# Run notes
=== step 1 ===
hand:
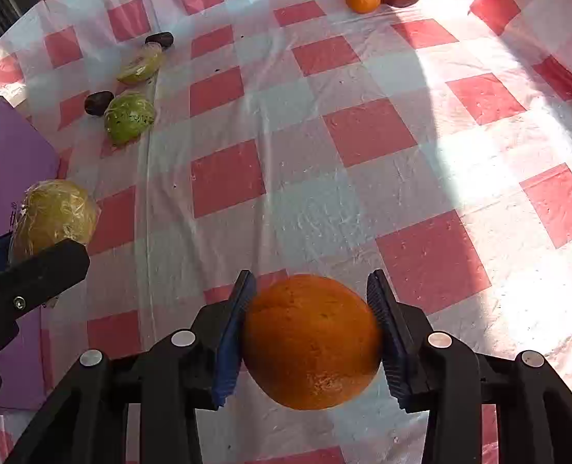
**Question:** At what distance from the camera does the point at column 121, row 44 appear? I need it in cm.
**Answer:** Looks like 35.1 centimetres.

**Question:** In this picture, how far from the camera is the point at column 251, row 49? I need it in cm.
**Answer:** 30.4 centimetres.

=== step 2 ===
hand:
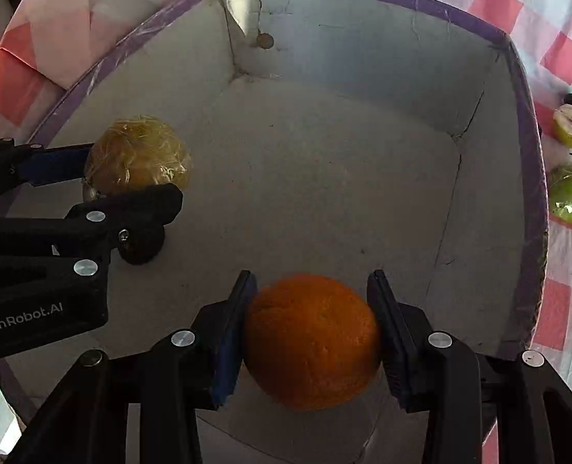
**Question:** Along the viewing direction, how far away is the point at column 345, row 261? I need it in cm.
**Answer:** Approximately 21.6 centimetres.

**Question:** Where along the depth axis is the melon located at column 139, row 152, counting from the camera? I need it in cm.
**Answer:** 12.6 centimetres from the camera.

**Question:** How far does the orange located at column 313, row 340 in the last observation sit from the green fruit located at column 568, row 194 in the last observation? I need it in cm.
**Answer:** Best guess: 26.1 centimetres.

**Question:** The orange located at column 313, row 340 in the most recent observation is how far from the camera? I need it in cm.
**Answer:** It's roughly 8.2 centimetres from the lens.

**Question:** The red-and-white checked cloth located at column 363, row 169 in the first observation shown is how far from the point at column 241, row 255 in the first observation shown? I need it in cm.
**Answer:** The distance is about 10.0 centimetres.

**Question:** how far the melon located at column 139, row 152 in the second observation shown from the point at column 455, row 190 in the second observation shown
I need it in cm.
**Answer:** My estimate is 22.0 centimetres.

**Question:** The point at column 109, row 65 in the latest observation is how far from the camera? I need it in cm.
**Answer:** It's about 17.2 centimetres away.

